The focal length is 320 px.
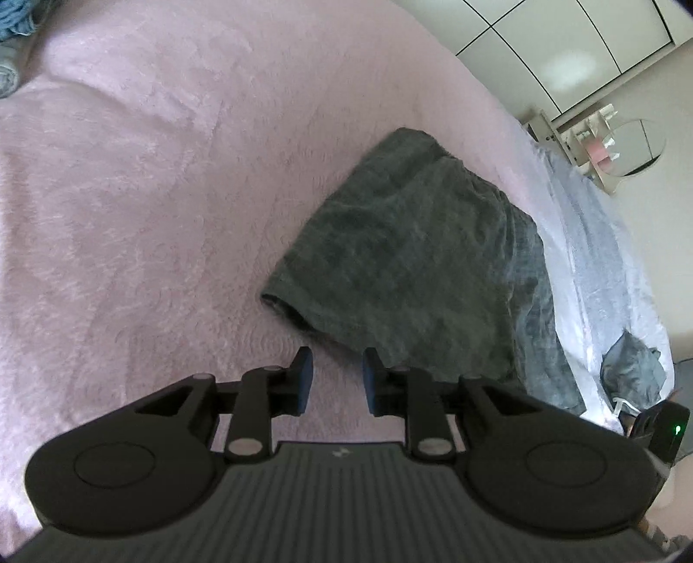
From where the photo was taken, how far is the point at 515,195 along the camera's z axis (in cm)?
53.5

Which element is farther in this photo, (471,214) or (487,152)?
(487,152)

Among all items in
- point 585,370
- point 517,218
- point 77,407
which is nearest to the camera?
point 77,407

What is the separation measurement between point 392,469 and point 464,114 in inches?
25.63

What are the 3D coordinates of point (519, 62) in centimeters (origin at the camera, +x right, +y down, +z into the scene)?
(108.5, -129.7, 137.7)

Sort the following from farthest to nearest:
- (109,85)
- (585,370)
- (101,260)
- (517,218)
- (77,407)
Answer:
(585,370), (517,218), (109,85), (101,260), (77,407)

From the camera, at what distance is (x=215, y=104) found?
212mm

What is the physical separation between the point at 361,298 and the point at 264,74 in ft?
0.749

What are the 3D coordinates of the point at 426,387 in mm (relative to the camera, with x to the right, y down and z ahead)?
(26, 32, 89)

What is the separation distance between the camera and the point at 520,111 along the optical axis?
1.663 meters

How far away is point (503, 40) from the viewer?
1291 mm

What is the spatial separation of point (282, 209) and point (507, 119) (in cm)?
91.8

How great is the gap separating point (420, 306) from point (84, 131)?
27.7 centimetres

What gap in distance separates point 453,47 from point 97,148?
1951 mm

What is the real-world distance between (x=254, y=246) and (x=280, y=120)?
12.7 centimetres

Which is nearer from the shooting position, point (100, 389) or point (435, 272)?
point (100, 389)

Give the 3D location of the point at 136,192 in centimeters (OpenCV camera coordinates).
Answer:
(-11.7, -5.0, 15.5)

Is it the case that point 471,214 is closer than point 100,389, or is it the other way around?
point 100,389

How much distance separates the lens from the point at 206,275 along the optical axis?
0.539 ft

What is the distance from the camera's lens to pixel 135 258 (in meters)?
0.142

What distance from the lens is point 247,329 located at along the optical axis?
0.166 m

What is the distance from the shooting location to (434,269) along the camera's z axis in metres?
0.276

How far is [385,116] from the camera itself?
35.0 cm
